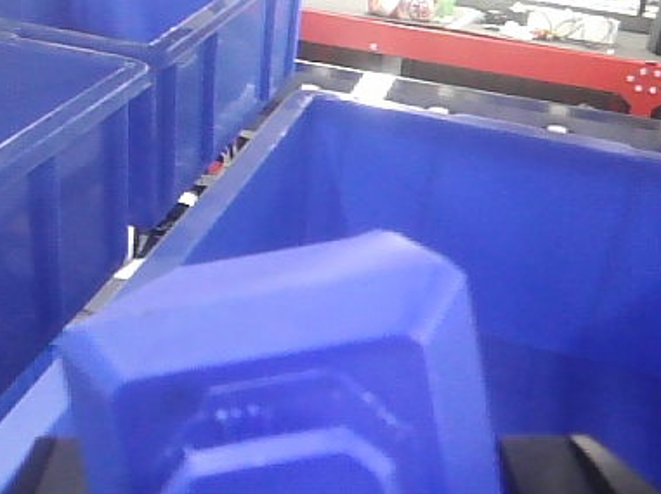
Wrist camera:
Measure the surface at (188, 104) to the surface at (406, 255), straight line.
Approximately 697 millimetres.

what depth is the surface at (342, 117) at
Approximately 622 millimetres.

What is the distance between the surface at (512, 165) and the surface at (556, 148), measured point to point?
Approximately 31 millimetres.

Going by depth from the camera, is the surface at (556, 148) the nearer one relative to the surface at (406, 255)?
Nope.

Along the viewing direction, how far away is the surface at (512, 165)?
Approximately 609 millimetres.

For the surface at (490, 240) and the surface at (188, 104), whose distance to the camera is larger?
The surface at (188, 104).

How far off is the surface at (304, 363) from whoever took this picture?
Approximately 78 millimetres.

